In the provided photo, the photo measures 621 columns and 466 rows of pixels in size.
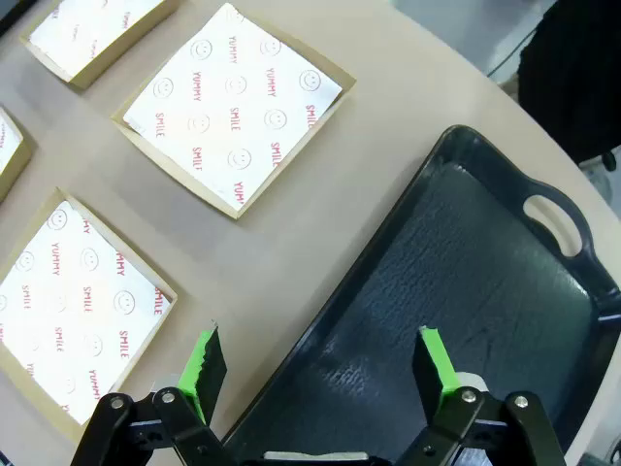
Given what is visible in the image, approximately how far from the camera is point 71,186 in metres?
0.23

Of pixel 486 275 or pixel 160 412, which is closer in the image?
pixel 160 412

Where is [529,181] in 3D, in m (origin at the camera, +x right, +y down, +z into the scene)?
(0.187, -0.052, 0.265)

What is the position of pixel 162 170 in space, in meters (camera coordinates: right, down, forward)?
(-0.117, -0.054, 0.248)

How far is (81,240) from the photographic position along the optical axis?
0.749 feet

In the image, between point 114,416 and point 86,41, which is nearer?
point 114,416

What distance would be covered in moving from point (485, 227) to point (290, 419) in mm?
220

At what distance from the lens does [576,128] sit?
46.9 centimetres

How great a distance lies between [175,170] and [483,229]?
0.832 feet

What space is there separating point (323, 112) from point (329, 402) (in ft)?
0.73

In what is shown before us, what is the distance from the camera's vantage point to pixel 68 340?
8.50 inches

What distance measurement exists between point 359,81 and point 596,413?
43.7 cm

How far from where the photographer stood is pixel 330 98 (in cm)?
27.4

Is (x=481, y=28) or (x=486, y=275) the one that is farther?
(x=481, y=28)

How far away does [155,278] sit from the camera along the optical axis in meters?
0.23

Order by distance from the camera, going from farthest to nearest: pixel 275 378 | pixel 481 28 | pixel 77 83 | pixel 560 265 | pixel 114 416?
pixel 481 28, pixel 560 265, pixel 77 83, pixel 275 378, pixel 114 416

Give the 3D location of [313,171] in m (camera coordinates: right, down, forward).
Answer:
(-0.001, -0.053, 0.262)

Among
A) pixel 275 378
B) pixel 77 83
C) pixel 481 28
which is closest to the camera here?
pixel 275 378

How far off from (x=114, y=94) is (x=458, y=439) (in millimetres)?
327

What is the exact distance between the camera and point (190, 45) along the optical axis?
0.779ft

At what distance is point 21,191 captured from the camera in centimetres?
22.8

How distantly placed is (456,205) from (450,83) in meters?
0.12

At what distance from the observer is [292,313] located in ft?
0.80
